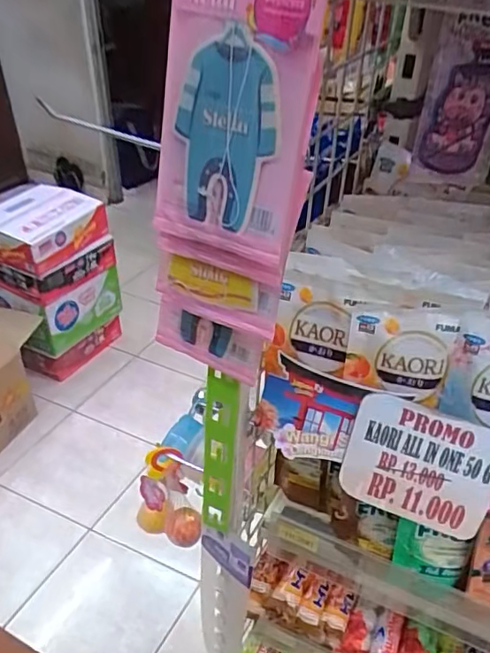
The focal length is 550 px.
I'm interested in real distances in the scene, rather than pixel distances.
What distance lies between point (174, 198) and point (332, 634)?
0.674 m

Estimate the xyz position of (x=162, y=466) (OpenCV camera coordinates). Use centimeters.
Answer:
(-12.4, 21.2, 81.4)

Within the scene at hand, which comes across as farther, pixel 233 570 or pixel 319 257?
pixel 233 570

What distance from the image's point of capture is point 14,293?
2.464m

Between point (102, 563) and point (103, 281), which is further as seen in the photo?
point (103, 281)

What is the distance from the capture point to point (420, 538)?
1.902 ft

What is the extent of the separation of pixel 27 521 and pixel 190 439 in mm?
1222

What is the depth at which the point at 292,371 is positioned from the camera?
1.727ft

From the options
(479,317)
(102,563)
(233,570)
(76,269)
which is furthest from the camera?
(76,269)

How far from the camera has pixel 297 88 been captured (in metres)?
0.353

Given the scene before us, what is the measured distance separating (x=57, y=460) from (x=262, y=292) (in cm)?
200.6

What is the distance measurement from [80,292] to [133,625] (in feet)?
4.965

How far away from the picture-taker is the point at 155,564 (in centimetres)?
169.4

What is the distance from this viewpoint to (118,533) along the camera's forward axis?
5.868 ft

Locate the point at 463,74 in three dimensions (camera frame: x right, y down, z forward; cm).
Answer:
(23.0, -25.6, 62.3)

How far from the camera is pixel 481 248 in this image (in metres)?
0.565

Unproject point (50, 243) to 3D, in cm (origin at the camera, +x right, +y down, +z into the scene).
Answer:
(-79.5, -32.0, 240.8)

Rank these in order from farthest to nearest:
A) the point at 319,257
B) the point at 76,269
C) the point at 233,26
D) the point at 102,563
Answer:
1. the point at 76,269
2. the point at 102,563
3. the point at 319,257
4. the point at 233,26

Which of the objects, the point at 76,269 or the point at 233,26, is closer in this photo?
the point at 233,26

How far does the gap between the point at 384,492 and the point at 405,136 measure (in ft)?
1.502

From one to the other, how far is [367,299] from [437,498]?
0.613 ft

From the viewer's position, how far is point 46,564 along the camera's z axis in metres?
1.712

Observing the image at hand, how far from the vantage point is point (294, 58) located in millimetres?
342
